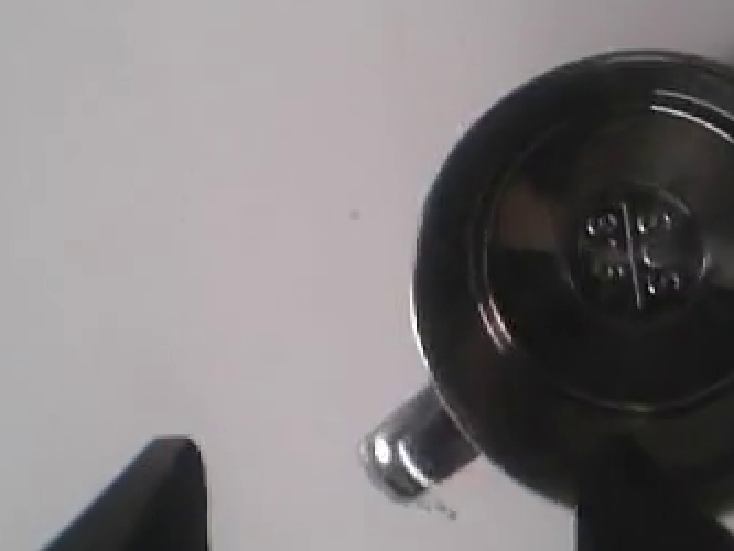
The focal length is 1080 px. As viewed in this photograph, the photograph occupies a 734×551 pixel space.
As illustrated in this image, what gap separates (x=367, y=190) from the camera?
0.954 ft

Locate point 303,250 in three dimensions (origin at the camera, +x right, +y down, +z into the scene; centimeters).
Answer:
(-1.7, -0.7, 29.5)

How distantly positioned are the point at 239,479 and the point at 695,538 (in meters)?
0.220

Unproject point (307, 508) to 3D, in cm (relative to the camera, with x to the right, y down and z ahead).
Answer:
(-1.6, 6.3, 29.7)

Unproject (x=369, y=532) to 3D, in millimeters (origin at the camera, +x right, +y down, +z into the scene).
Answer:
(1, 68, 293)

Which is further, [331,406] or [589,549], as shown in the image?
[331,406]

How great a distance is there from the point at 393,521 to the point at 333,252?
0.073 m

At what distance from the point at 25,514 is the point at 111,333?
58 mm

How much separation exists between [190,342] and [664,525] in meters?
0.221

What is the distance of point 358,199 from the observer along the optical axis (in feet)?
0.956

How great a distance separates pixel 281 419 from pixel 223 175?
2.72 inches

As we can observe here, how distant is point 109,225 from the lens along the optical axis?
308 millimetres

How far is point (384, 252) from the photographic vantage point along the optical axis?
290mm

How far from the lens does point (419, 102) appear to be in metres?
0.287

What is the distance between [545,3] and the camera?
27.9cm

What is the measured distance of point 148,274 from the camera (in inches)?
12.04

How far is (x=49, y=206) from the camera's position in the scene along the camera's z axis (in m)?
0.312

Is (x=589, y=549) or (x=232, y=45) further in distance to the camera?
(x=232, y=45)

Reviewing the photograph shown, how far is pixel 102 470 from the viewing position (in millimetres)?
310

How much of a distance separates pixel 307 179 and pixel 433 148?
3.6 cm
